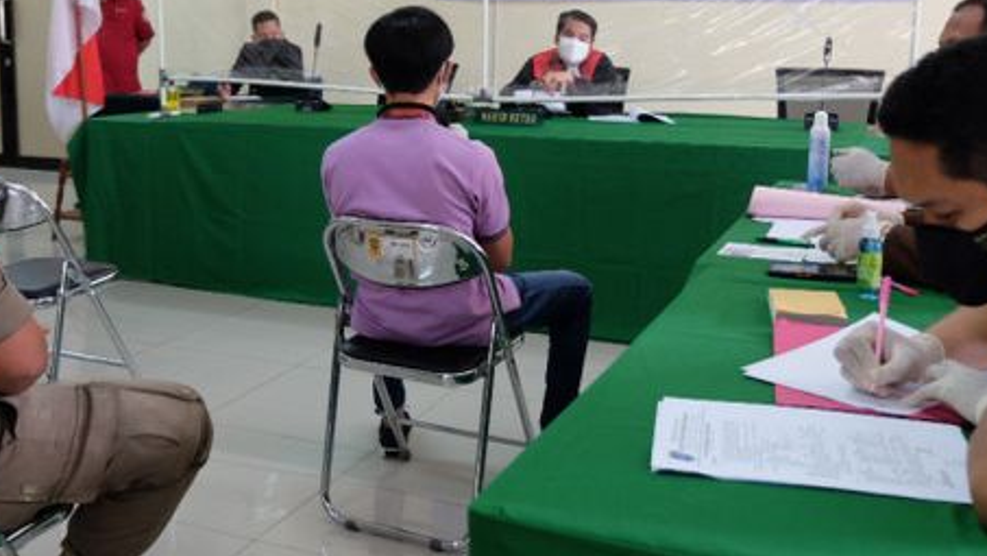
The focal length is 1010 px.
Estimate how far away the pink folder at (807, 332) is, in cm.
131.6
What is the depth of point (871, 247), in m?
1.658
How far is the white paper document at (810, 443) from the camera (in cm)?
100.2
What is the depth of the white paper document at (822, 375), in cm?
121.9
